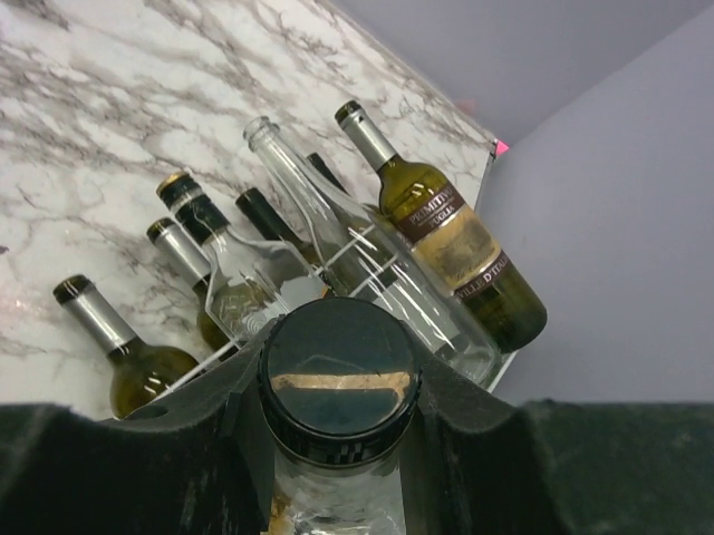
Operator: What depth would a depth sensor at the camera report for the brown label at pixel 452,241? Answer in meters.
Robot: approximately 0.41 meters
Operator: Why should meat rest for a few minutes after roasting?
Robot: Resting helps the meat keep its juices when it is cut.
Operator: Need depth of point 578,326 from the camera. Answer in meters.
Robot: approximately 0.46 meters
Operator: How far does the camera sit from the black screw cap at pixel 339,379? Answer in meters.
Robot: approximately 0.10 meters
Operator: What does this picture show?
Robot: It shows a gripper holding a capped bottle above a marble-patterned surface, with a rack of glass bottles behind it.
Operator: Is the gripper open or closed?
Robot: Closed around a bottle
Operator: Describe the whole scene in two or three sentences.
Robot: Several green and clear glass bottles stand in a white wire rack on a marble-patterned surface, next to plain grey walls or panels. In the foreground, dark gripper jaws are around a clear bottle with a large dark cap.
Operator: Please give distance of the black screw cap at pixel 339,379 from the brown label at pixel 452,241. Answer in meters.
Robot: approximately 0.33 meters
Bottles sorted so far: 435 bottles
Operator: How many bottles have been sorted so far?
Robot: 435 bottles
